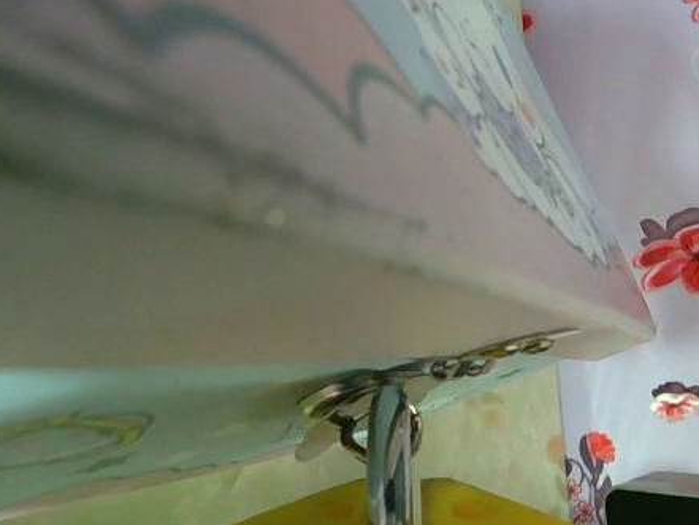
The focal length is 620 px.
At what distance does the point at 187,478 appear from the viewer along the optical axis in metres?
0.157

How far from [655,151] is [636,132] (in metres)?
0.028

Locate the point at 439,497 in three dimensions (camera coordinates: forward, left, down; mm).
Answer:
(80, -12, 31)

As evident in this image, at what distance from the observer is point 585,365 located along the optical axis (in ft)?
1.984

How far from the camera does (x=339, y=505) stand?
0.079m

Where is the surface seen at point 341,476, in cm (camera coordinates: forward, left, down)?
(21.7, 0.3, 7.5)

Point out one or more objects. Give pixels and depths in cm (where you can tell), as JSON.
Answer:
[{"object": "silvery strip", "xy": [390, 473], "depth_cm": 7.2}, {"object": "small ring", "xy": [365, 411]}]

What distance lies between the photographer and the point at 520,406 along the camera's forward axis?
431 millimetres

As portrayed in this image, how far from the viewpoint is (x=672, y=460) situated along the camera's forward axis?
55.2 cm

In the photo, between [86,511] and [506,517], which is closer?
[506,517]

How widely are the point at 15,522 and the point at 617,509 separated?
145 mm

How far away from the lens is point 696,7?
1.992 feet

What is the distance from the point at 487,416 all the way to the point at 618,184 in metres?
0.362

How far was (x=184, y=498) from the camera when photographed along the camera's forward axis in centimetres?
15.6

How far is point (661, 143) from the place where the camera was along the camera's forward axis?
60.4 centimetres

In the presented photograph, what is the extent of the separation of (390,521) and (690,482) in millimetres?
131
